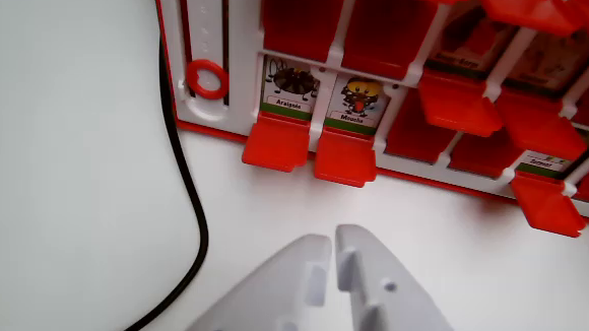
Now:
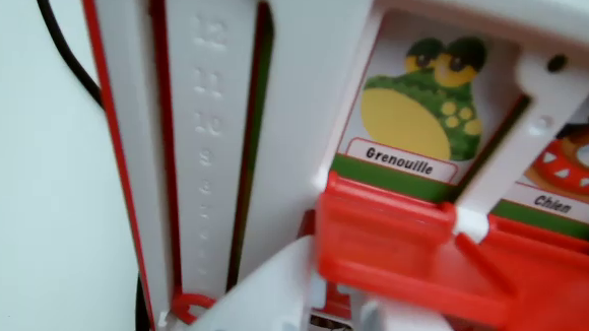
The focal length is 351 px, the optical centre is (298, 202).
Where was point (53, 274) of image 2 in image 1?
[93, 83]
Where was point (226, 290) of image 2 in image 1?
[224, 53]
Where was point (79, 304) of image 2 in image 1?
[116, 105]
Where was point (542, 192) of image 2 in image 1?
out of view
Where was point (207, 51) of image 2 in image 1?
out of view
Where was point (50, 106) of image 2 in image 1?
out of view
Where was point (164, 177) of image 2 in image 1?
out of view
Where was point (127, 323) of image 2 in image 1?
[153, 118]
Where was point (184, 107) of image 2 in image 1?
out of view
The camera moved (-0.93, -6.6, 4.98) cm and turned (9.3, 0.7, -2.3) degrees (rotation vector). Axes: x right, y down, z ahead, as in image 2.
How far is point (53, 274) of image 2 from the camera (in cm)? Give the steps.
Same point in image 1: (93, 83)
Lens distortion: small
Without the rotation = (93, 83) rotated by (-9.3, -0.7, 2.3) degrees = (100, 135)
Shift in y = 135 - 274 = -139 px
Pixels from centre = 135 - 202 = -67 px
Depth = (focal length · move down - pixels from centre · move ahead) / shift = (351 · (-6.6) - (-67) · 4.98) / (-139) = (-2316.6 - (-333.66)) / (-139) = -1982.94 / (-139) = 14.3 cm
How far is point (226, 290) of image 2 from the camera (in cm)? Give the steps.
Same point in image 1: (224, 53)
Lens distortion: small
Without the rotation = (224, 53) rotated by (-9.3, -0.7, 2.3) degrees = (228, 113)
Shift in y = 113 - 290 = -177 px
Pixels from centre = 113 - 202 = -89 px
Depth = (focal length · move down - pixels from centre · move ahead) / shift = (351 · (-6.6) - (-89) · 4.98) / (-177) = (-2316.6 - (-443.22)) / (-177) = -1873.38 / (-177) = 10.6 cm
